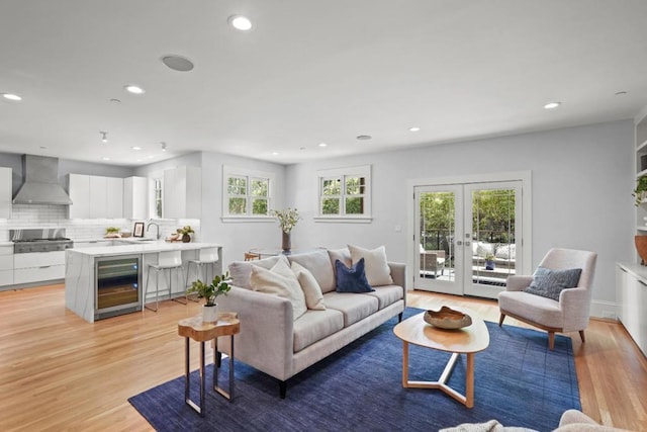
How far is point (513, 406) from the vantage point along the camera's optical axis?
7.73ft

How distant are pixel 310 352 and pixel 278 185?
557cm

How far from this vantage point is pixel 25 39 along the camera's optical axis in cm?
234

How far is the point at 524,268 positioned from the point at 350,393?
149 inches

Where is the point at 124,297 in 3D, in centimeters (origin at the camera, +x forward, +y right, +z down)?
(450, -272, 112)

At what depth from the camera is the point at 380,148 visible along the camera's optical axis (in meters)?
6.04

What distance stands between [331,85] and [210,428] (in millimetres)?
2945

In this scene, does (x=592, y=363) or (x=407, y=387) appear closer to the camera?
(x=407, y=387)

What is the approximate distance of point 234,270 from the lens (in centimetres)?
297

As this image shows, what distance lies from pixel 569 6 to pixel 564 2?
7 cm

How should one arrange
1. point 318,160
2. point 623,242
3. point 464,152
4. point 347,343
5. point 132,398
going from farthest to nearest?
point 318,160 → point 464,152 → point 623,242 → point 347,343 → point 132,398

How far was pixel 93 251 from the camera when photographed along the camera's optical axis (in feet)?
14.4

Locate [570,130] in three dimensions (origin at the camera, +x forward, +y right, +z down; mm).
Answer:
(4602, 3463, -1204)

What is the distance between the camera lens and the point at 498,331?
3.87 m

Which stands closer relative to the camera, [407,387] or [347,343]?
[407,387]

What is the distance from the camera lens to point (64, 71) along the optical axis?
2.85 metres

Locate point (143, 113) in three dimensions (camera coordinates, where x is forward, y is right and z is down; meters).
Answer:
(4.03, -2.21, -1.25)

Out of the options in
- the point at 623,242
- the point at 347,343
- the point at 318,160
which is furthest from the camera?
the point at 318,160

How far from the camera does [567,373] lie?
9.33 ft

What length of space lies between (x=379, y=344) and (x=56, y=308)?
4735mm

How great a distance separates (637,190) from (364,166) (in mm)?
4034

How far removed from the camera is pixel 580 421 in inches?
47.7
